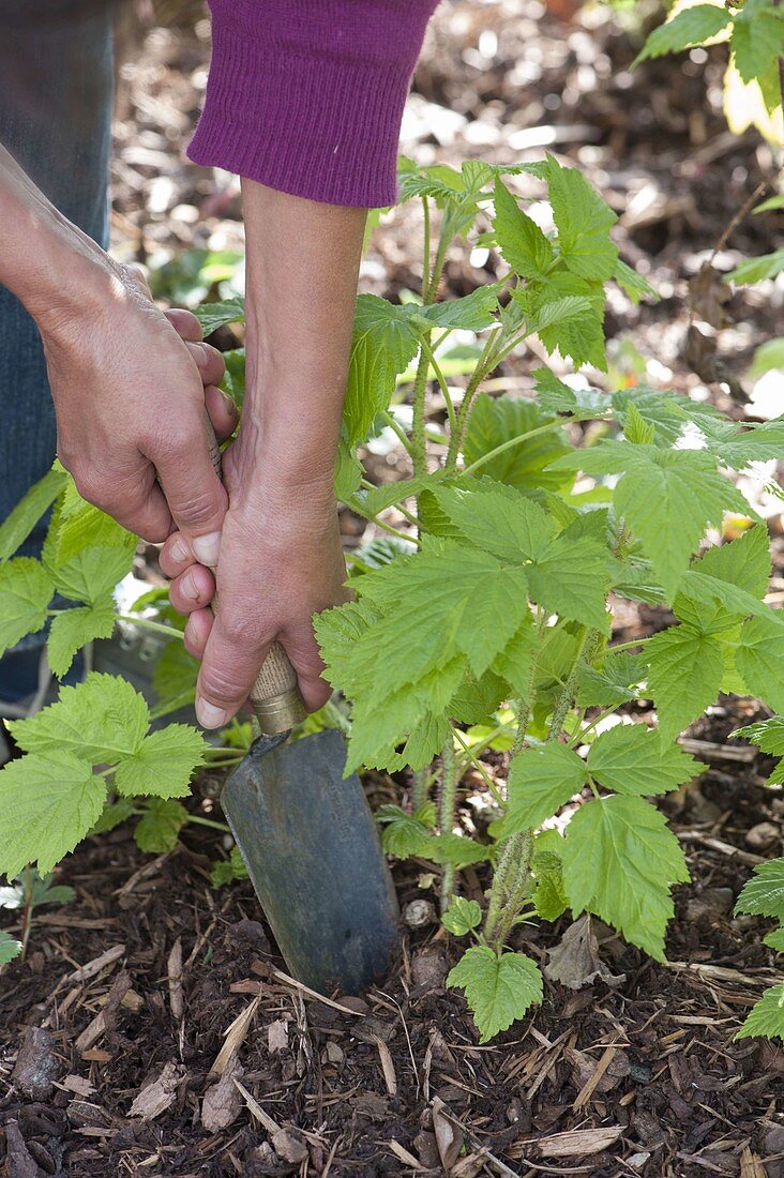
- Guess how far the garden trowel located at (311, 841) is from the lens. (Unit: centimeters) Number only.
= 95.7
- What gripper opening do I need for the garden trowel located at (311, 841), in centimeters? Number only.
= 7.2
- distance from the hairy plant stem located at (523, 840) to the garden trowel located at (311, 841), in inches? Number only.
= 5.3
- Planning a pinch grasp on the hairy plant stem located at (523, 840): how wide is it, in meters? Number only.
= 0.007
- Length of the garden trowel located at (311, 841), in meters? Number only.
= 0.315
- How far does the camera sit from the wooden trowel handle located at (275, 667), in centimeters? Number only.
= 94.3
